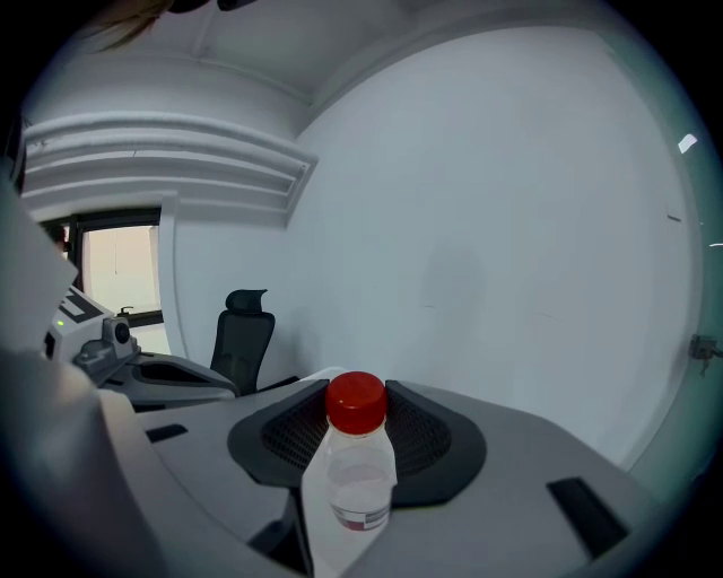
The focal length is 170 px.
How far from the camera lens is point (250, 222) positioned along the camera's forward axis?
123.2 cm

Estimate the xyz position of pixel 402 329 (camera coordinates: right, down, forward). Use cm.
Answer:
(20.1, 17.1, 78.0)

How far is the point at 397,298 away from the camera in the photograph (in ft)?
2.582

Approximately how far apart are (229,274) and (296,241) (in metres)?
0.614

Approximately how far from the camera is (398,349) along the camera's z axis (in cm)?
80.6

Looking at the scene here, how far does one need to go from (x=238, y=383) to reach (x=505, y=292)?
1386 millimetres

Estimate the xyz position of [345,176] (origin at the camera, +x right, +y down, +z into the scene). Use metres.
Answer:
(-0.090, -0.707, 0.918)

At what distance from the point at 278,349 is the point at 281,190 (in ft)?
4.981

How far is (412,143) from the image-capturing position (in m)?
0.623

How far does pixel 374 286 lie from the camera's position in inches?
34.02

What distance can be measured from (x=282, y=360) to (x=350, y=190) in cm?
163.0

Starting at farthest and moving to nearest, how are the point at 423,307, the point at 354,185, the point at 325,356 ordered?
the point at 325,356 → the point at 354,185 → the point at 423,307

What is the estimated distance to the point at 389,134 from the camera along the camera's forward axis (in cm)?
68.8

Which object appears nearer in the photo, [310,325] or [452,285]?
[452,285]

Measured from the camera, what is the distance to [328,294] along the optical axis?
1121 millimetres

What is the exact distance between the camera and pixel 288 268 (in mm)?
1469

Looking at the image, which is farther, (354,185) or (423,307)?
(354,185)

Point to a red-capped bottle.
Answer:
(358,463)
